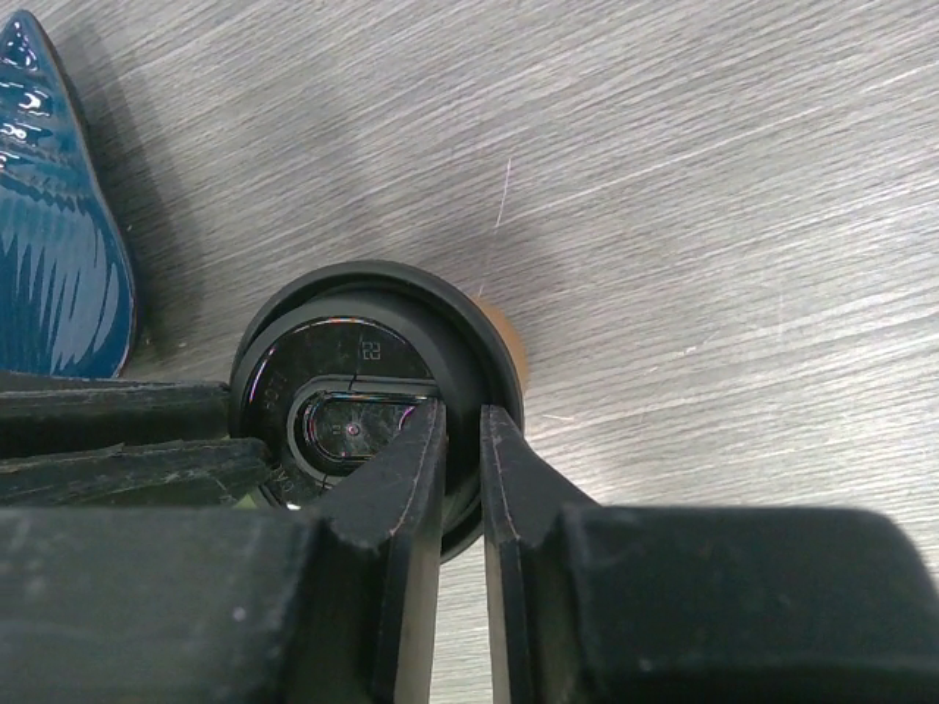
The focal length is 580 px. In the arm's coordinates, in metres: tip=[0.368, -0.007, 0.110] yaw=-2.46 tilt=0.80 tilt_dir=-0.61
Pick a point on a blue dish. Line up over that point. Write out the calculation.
Blue dish: at (66, 277)
Going straight down, the gripper lands at: (524, 373)
Gap right in the image: about -0.230 m
Gap up in the image: about 0.037 m
Image right, in the arm's axes = (cos(yaw), sin(yaw)) = (cos(-2.46), sin(-2.46)) = (-0.777, -0.630)
Image up, in the arm's axes = (-sin(yaw), cos(yaw)) = (0.630, -0.777)
Move = gap right * image right + gap up * image up = -0.230 * (-0.777, -0.630) + 0.037 * (0.630, -0.777) = (0.202, 0.116) m
New position = tip + move = (0.368, -0.007) + (0.202, 0.116) = (0.570, 0.109) m
Length of the move = sqrt(0.202^2 + 0.116^2) = 0.233 m
Lined up already (within 0.02 m)? 0.233 >= 0.02, so no
